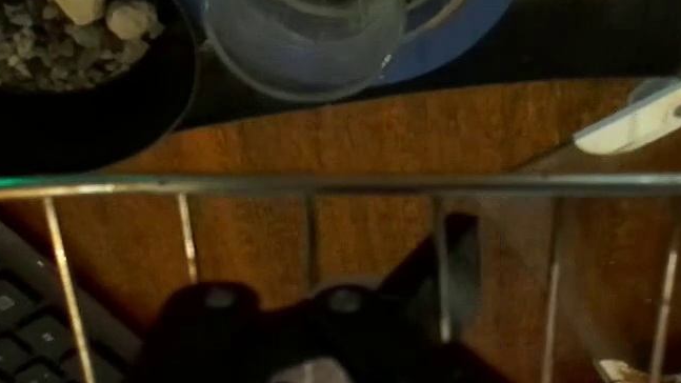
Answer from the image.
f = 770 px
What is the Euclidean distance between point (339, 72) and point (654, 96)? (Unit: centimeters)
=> 11.1 cm.
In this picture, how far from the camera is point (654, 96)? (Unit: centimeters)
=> 25.5 cm.
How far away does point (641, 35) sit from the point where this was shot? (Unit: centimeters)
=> 24.9 cm.
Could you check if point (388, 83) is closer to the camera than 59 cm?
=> Yep.
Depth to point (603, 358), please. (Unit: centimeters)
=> 39.0 cm.
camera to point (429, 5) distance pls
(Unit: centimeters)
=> 23.4 cm.
